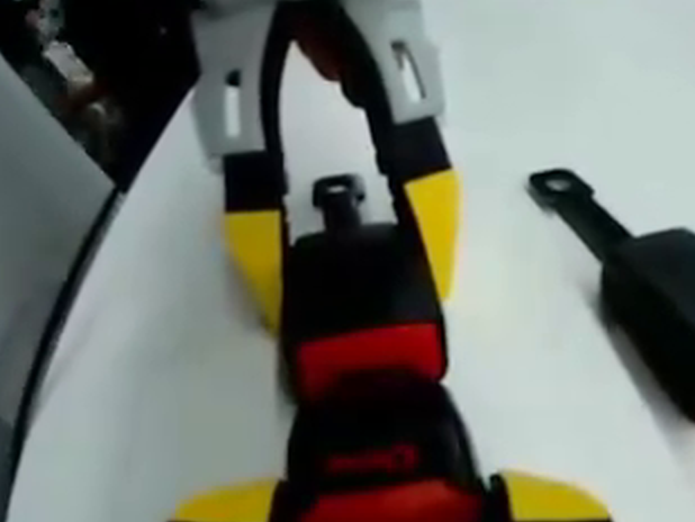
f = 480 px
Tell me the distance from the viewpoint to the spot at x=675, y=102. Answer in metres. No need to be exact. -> 0.31 metres.
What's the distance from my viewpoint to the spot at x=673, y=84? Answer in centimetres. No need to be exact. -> 34 centimetres.
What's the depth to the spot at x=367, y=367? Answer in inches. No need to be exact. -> 5 inches.
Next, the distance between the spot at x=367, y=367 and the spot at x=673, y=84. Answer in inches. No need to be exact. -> 16 inches.
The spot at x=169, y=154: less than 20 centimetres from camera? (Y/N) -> N.
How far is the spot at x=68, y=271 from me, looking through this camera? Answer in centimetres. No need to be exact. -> 26 centimetres.
